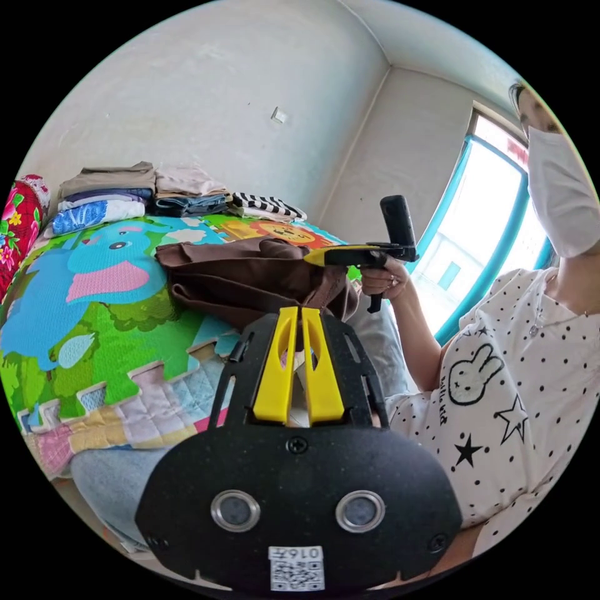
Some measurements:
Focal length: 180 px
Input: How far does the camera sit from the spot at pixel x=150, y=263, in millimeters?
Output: That's 336 mm.
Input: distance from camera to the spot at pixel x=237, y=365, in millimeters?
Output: About 78 mm.
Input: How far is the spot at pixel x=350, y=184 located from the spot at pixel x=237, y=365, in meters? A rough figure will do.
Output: 2.64 m
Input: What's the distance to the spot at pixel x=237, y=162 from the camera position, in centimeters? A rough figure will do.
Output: Maybe 105 cm.
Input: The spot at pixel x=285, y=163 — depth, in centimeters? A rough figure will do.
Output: The camera is 136 cm from the spot at pixel x=285, y=163.
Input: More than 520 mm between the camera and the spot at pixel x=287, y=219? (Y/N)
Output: Y.
